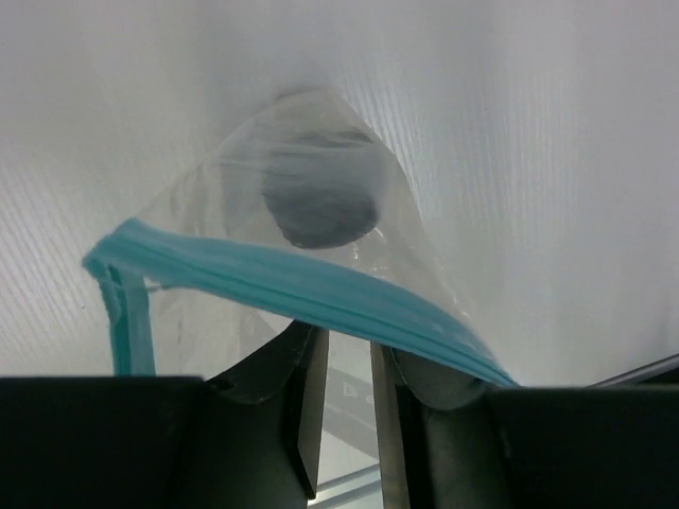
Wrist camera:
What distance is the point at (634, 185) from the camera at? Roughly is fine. The camera depth at the point at (634, 185) is 286 millimetres.
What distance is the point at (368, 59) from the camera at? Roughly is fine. The camera depth at the point at (368, 59) is 221 millimetres.
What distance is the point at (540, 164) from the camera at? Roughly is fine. The camera depth at the point at (540, 164) is 264 millimetres.
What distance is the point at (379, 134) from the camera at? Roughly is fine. The camera depth at the point at (379, 134) is 234 millimetres.
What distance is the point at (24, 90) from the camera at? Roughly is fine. The camera depth at the point at (24, 90) is 189 millimetres.
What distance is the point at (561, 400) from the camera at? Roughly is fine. The camera depth at the point at (561, 400) is 33 millimetres.
